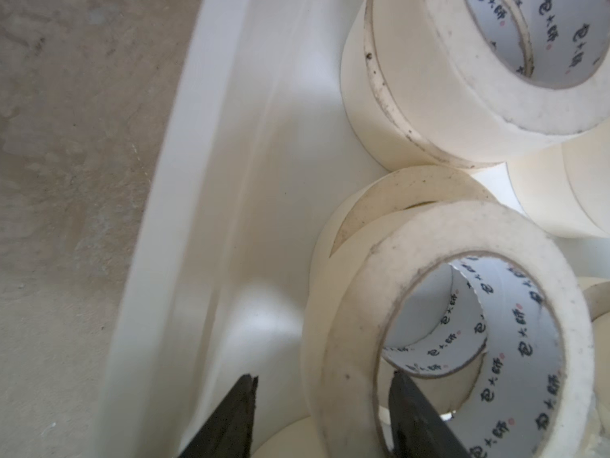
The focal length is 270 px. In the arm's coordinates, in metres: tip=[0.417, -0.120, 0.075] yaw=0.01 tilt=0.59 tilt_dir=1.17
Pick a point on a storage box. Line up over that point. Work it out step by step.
Storage box: at (177, 188)
Spot straight below the gripper: (327, 390)
Error right in the image ~ -0.040 m
Error up in the image ~ 0.057 m
Image right, in the arm's axes = (cos(yaw), sin(yaw)) = (cos(0.01), sin(0.01)) = (1.000, 0.010)
Image up, in the arm's axes = (-sin(yaw), cos(yaw)) = (-0.010, 1.000)
Move = error right * image right + error up * image up = -0.040 * (1.000, 0.010) + 0.057 * (-0.010, 1.000) = (-0.041, 0.057) m
New position = tip + move = (0.417, -0.120) + (-0.041, 0.057) = (0.376, -0.063) m
Length of the move = sqrt((-0.041)**2 + 0.057**2) = 0.070 m
Lined up before moving (within 0.02 m)? 0.070 >= 0.02, so no
